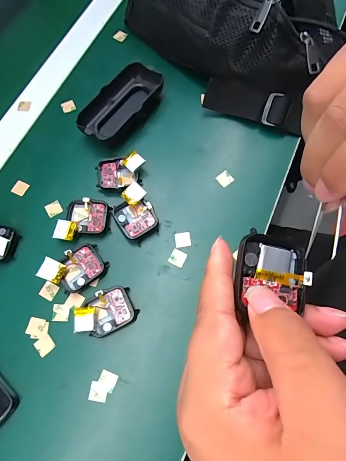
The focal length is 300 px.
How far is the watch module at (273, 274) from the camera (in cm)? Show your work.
Edges: (246, 235), (245, 330)
Real size ≈ 4.9 cm
Size in pixels = √((246 - 245)² + (330 - 235)²) = 95 px
Depth = focal length · real size / size in pixels = 300 · 4.9 / 95 = 15.5 cm
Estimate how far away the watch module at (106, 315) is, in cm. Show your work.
Edges: (73, 331), (131, 302)
Real size ≈ 6.0 cm
Size in pixels = √((131 - 73)² + (331 - 302)²) = 65 px
Depth = focal length · real size / size in pixels = 300 · 6.0 / 65 = 27.7 cm
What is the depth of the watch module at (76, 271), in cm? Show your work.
Edges: (36, 276), (100, 256)
Real size ≈ 6.5 cm
Size in pixels = √((100 - 36)² + (276 - 256)²) = 67 px
Depth = focal length · real size / size in pixels = 300 · 6.5 / 67 = 29.1 cm
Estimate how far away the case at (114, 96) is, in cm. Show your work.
Edges: (85, 134), (152, 70)
Real size ≈ 10.8 cm
Size in pixels = √((152 - 85)² + (134 - 70)²) = 93 px
Depth = focal length · real size / size in pixels = 300 · 10.8 / 93 = 34.8 cm
